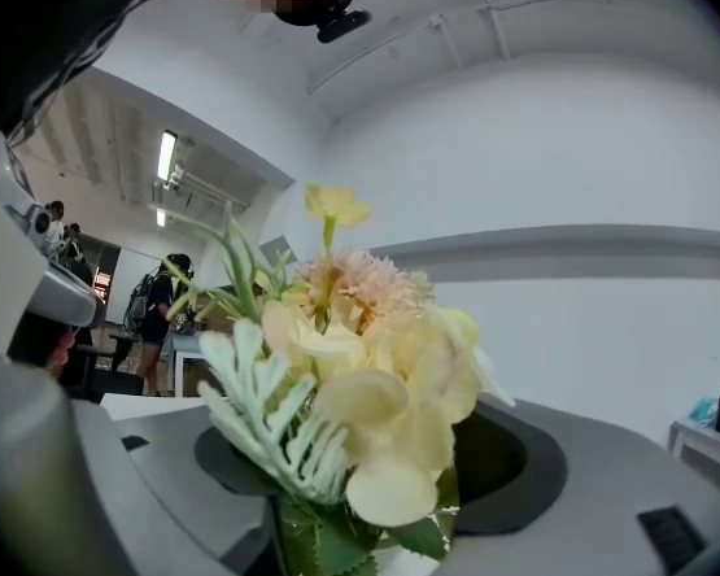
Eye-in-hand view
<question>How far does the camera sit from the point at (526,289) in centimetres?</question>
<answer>61.0 centimeters</answer>
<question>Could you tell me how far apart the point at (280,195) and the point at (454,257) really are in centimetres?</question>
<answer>141.0 centimeters</answer>
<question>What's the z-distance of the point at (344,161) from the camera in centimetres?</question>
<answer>135.4 centimeters</answer>
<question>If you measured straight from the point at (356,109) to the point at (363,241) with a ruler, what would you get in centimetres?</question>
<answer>159.8 centimeters</answer>
